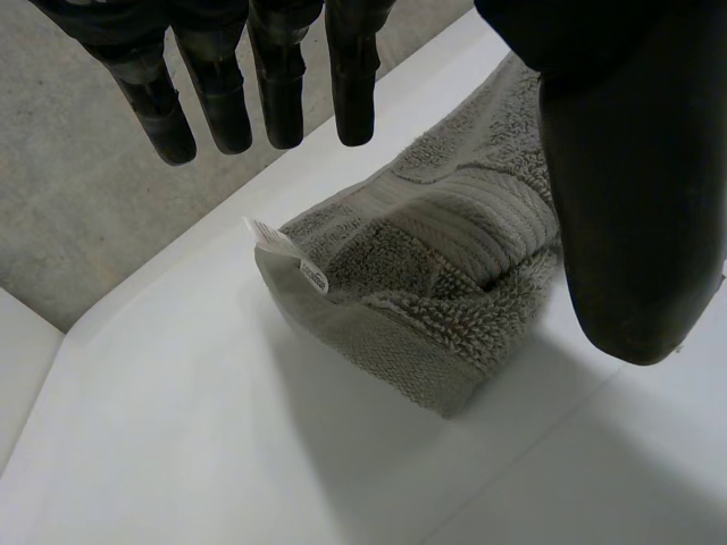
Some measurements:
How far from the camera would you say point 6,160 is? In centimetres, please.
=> 49.3 cm
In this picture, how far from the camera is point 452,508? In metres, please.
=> 0.124 m
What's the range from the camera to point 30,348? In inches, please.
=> 19.0 in
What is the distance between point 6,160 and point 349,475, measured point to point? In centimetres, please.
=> 55.6 cm
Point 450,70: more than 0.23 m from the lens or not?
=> yes
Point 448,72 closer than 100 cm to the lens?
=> yes
